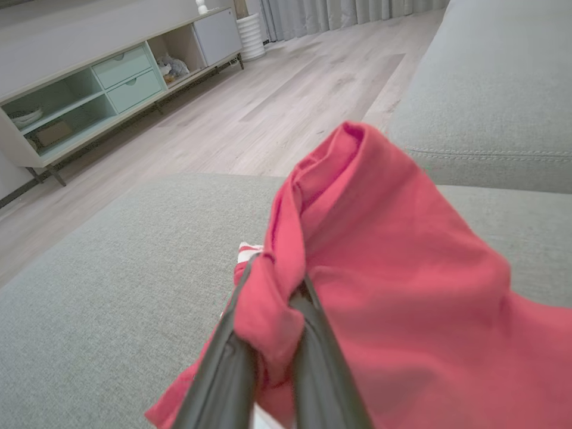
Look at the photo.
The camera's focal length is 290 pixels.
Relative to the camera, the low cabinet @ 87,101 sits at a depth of 169.2 cm.
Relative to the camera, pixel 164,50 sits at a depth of 238.4 cm.
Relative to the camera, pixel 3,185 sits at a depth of 162.7 cm.
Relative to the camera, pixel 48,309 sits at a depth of 25.3 cm.
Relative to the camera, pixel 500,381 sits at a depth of 12.1 cm.
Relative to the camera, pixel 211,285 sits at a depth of 22.2 cm.
